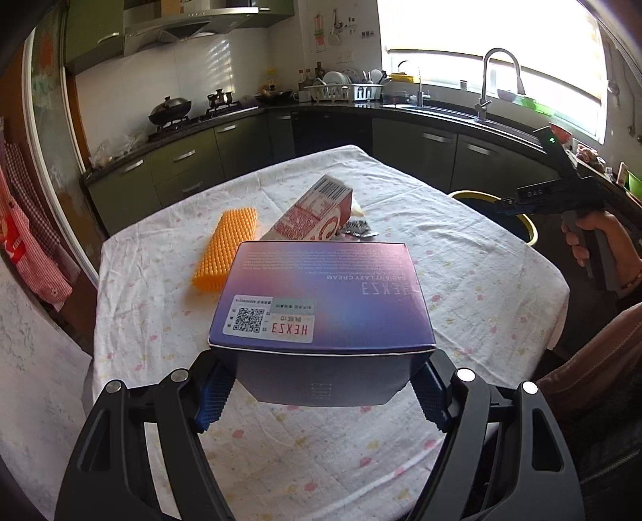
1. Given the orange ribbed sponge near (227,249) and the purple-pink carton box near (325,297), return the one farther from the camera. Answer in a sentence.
Comparing the purple-pink carton box near (325,297) and the orange ribbed sponge near (227,249), the more distant object is the orange ribbed sponge.
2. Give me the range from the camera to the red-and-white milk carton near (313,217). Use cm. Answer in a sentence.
The red-and-white milk carton near (313,217) has a depth from the camera of 23.6 cm.
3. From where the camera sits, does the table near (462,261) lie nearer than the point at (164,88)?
Yes
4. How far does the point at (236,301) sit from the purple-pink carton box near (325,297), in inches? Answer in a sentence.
The Euclidean distance from the purple-pink carton box near (325,297) to the point at (236,301) measures 1.3 in.
